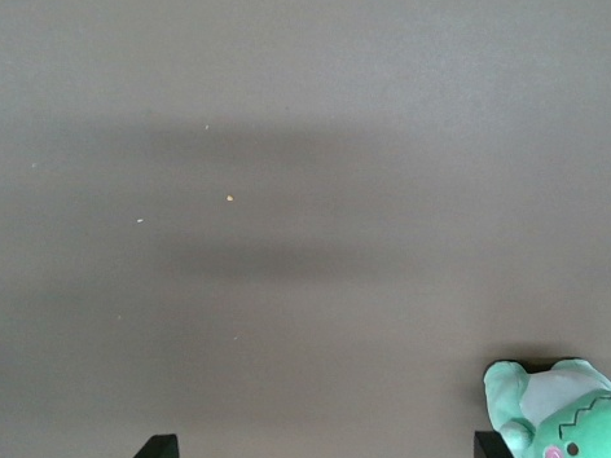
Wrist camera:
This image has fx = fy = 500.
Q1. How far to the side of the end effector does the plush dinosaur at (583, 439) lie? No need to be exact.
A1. 16 cm to the right.

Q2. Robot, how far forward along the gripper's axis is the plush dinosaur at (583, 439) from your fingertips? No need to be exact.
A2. 16 cm.

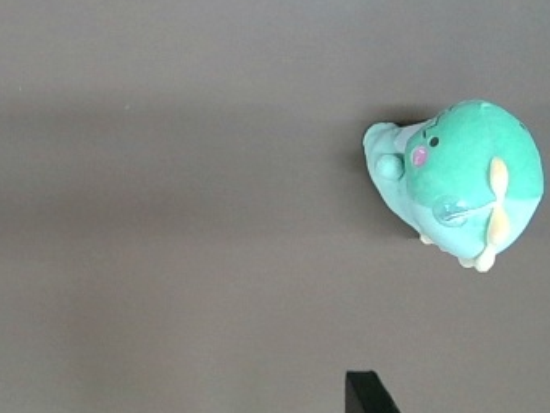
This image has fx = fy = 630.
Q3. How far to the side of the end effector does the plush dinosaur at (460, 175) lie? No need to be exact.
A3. 20 cm to the right.

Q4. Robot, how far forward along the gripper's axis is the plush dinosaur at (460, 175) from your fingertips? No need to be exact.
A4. 30 cm.

